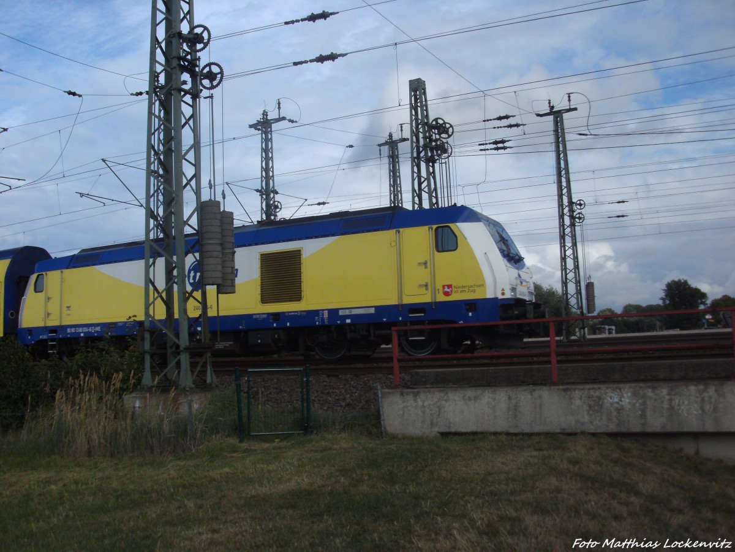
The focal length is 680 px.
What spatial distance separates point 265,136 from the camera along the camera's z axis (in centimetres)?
3397

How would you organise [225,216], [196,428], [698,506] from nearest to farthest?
[698,506] → [196,428] → [225,216]

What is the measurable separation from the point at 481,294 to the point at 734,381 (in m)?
6.64

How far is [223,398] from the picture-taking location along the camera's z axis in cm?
1027

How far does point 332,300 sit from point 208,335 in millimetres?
5065

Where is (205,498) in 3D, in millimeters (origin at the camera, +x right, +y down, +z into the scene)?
(-1599, 2191, 6684)

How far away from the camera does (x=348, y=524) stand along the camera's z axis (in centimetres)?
562

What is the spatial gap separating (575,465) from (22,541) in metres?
5.16

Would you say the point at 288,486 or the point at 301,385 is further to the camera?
the point at 301,385

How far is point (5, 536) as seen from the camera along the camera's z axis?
5863mm

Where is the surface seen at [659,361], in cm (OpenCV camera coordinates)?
(374, 109, 866)

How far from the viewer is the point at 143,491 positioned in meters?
7.10

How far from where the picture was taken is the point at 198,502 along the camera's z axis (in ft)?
21.4

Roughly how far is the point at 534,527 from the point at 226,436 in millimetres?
5456

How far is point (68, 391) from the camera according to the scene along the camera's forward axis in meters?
11.4

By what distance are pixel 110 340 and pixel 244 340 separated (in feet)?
13.8

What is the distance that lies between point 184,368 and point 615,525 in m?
7.22

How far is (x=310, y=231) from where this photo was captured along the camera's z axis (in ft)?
53.8

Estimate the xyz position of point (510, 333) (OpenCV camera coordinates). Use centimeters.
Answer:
(301, 122, 1427)

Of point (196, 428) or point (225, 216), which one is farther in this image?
point (225, 216)

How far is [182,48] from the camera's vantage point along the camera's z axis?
437 inches

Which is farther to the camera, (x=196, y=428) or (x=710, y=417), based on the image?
(x=196, y=428)

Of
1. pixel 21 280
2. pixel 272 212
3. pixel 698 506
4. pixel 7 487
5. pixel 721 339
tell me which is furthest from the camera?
pixel 272 212
